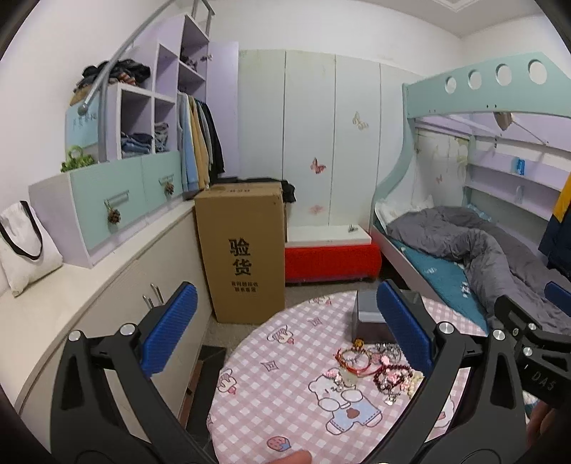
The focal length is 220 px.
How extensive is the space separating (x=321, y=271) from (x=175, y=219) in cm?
109.6

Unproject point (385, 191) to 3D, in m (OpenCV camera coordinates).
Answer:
(0.846, -0.244, 1.759)

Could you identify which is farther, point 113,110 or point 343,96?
point 343,96

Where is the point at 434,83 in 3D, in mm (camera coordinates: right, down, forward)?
(1021, -949, 1053)

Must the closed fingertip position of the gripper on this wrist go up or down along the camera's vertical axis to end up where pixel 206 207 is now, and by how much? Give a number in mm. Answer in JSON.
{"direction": "up", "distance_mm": 97}

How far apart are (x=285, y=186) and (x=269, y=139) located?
0.428 metres

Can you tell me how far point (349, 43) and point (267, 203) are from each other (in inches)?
61.66

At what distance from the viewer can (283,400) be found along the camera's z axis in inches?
10.12

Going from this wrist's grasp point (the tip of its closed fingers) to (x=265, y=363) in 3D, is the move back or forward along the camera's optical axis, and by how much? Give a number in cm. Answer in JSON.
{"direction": "forward", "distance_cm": 19.9}

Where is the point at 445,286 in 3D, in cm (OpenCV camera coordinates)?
(82.9, 34.9, 89.5)

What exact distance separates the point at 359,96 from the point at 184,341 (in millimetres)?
2014

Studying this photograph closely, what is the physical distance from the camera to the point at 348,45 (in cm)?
135.5

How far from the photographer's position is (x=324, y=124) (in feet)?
5.207

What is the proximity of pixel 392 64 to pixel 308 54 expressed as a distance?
749 millimetres

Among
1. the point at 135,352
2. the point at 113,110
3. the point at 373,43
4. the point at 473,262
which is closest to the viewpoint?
the point at 135,352

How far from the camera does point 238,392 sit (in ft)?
0.876

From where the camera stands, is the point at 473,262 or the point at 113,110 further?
the point at 473,262

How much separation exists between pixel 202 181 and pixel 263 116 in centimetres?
73.5

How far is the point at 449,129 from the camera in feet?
5.092

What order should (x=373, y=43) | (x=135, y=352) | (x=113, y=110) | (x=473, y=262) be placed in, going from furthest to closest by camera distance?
(x=373, y=43) > (x=473, y=262) > (x=113, y=110) > (x=135, y=352)

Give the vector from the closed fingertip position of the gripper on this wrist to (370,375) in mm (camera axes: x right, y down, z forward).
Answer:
(143, 233, 159)

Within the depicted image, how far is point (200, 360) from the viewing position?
978 mm

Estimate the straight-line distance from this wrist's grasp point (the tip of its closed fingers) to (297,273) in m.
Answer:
1.498

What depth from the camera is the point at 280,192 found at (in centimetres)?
106.6

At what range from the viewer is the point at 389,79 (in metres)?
1.450

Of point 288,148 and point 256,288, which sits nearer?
point 256,288

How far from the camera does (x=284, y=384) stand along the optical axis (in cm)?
28.6
